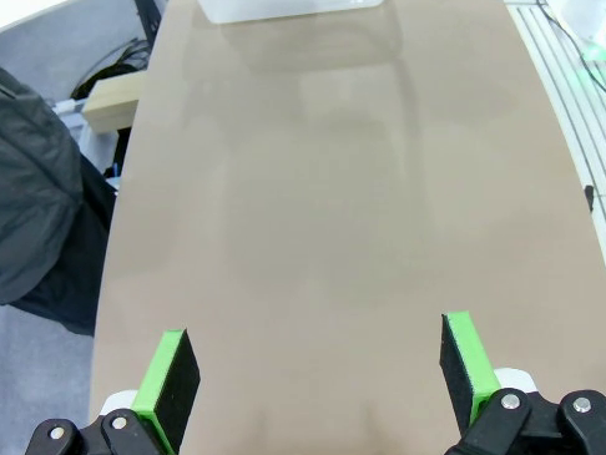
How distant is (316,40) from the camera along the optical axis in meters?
0.648

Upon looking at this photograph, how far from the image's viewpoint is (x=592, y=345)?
0.408m

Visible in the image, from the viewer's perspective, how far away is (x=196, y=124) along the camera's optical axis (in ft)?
1.992

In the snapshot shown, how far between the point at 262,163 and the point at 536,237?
0.343m

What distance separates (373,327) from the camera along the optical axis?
457mm

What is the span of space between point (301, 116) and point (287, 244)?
184mm

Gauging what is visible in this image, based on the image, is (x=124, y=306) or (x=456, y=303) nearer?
(x=456, y=303)

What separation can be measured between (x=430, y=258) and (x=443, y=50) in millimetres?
328

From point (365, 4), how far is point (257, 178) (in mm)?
348

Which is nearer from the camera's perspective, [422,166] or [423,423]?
[423,423]

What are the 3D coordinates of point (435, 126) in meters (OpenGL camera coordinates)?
(0.170, 0.128, -0.553)

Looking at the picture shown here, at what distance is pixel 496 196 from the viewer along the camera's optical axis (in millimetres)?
500

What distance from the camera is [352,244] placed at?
0.500m

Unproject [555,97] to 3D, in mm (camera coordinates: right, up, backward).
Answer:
(455, 230, -708)

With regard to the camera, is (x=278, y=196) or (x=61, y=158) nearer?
(x=278, y=196)

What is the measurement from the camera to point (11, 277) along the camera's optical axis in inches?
23.75

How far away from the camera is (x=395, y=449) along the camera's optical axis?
40.0 cm

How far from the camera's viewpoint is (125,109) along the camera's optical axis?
1592 millimetres

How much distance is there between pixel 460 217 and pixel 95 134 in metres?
1.628

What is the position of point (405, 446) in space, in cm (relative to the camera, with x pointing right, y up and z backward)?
(9.9, -21.4, -39.9)

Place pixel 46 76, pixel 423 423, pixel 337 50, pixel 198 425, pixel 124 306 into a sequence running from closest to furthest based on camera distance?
1. pixel 423 423
2. pixel 198 425
3. pixel 124 306
4. pixel 337 50
5. pixel 46 76

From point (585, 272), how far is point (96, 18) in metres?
2.799

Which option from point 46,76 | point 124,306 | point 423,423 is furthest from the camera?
point 46,76
